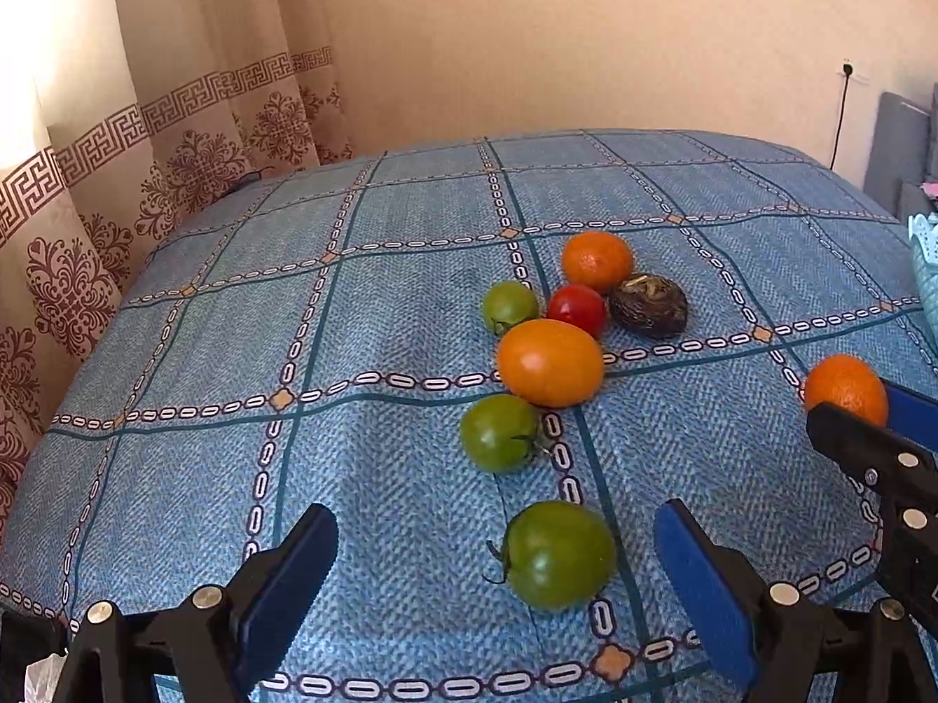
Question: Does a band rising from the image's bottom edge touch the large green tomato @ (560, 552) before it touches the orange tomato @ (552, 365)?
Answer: yes

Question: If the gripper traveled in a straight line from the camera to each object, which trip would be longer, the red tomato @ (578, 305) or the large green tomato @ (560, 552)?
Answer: the red tomato

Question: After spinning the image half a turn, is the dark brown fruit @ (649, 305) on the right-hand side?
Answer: no

